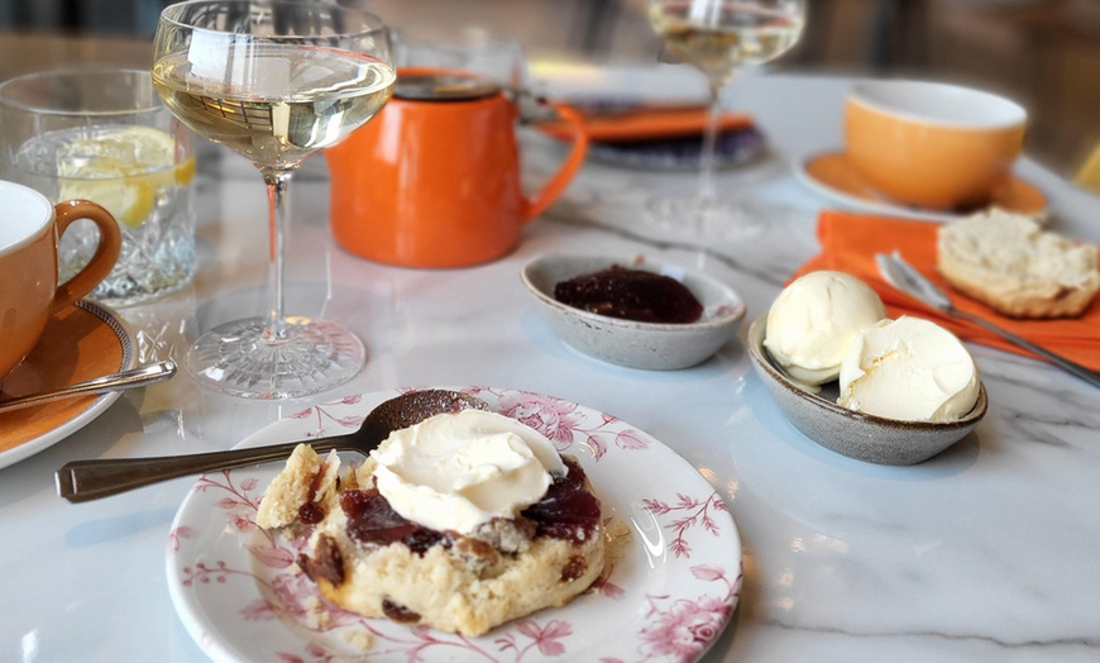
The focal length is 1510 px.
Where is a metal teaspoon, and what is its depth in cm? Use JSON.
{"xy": [182, 466], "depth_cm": 48.4}
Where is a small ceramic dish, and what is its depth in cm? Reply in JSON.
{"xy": [851, 421], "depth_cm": 53.6}
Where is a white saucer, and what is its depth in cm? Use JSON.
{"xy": [867, 199], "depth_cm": 83.9}
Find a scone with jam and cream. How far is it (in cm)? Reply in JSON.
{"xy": [444, 524], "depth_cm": 45.5}
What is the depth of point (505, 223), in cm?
71.6
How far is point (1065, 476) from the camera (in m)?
0.57
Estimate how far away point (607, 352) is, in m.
0.61
